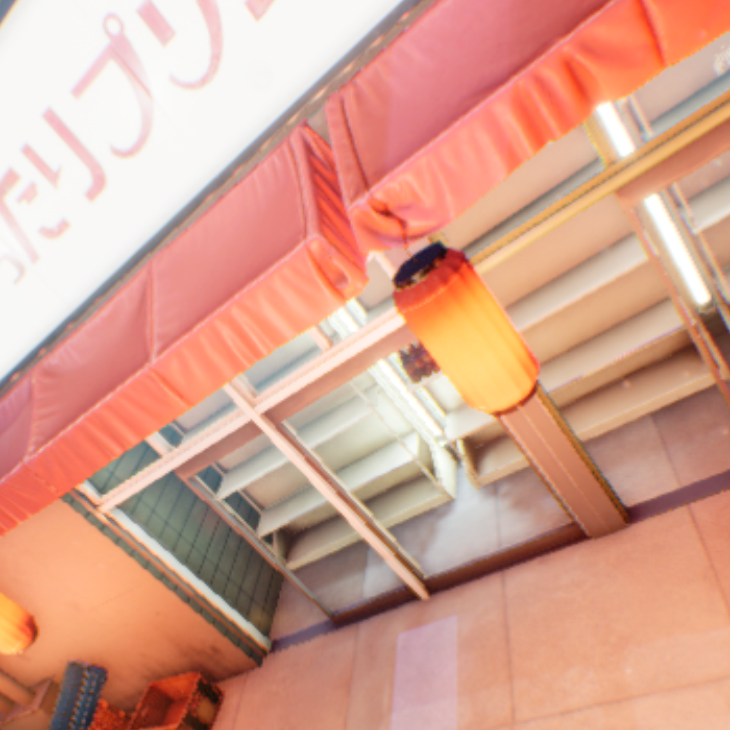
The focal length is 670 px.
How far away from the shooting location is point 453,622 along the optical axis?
5573 millimetres

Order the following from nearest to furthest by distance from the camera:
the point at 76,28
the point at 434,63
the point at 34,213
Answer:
1. the point at 434,63
2. the point at 76,28
3. the point at 34,213

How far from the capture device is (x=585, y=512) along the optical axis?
5.33 m

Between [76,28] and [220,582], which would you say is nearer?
[76,28]

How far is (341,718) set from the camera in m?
5.40

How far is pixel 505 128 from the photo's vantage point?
301 cm

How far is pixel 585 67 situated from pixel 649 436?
3.93 metres

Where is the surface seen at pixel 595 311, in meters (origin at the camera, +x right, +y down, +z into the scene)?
(1.98, -0.39, 6.44)

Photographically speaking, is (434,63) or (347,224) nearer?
(434,63)

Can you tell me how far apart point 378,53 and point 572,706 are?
418cm

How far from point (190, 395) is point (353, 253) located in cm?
119

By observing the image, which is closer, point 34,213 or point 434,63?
point 434,63

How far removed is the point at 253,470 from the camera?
726 cm

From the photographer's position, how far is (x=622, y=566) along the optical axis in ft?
16.7

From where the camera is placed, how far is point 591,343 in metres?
6.49

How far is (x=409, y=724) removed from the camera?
495cm

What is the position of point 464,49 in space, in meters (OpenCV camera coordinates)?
(0.41, -1.38, 3.42)

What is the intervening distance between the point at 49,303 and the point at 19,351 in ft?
1.89

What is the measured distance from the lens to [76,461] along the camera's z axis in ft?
13.5

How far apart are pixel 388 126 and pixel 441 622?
4038 millimetres

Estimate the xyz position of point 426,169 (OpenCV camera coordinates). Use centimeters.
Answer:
(23, -79, 310)

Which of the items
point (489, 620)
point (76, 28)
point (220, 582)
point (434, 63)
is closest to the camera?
point (434, 63)

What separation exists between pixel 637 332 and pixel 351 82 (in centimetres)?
358
